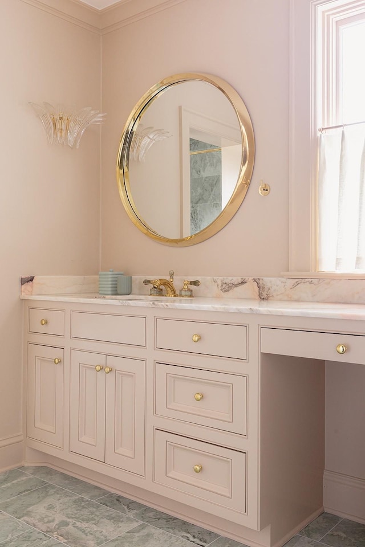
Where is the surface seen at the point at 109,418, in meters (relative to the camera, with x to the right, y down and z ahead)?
(-0.32, 0.63, 2.19)

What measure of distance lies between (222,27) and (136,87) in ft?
2.05

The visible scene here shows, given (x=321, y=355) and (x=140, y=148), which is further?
(x=140, y=148)

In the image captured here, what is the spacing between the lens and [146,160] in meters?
2.81

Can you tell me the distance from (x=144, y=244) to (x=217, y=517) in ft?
4.82

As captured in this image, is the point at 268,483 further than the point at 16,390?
No

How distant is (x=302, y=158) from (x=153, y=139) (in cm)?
93

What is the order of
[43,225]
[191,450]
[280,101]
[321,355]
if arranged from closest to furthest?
[321,355]
[191,450]
[280,101]
[43,225]

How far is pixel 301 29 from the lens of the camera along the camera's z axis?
7.20 feet

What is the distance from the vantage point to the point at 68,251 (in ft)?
9.49

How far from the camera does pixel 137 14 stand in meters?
2.86

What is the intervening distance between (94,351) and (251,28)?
1.67 metres

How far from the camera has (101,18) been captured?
3041mm

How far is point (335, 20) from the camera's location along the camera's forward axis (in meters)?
2.17

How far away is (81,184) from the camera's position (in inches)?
117

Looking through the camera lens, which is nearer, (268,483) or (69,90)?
(268,483)

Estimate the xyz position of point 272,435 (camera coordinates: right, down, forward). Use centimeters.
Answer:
(32, 57, 178)

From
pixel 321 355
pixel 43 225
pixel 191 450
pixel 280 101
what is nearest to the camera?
pixel 321 355

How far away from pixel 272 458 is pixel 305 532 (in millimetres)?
399

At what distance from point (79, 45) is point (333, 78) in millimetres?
1552

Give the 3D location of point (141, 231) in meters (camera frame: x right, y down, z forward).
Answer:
(-0.23, -0.24, 2.82)

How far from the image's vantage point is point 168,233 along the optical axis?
106 inches

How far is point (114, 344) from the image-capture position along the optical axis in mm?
2203
